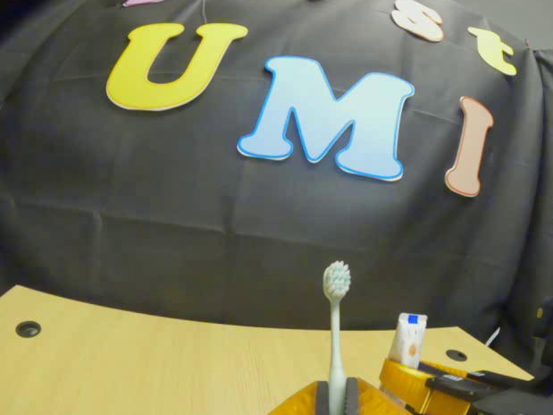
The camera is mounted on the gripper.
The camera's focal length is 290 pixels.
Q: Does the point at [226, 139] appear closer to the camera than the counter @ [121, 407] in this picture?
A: no
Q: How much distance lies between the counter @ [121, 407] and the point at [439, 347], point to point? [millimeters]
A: The distance is about 729 millimeters.
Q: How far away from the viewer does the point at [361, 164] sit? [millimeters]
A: That's 716 millimeters.
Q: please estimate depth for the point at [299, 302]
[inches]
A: About 28.4 inches.
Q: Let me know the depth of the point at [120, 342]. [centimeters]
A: Close to 44.1 centimeters.
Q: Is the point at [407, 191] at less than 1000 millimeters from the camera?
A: yes
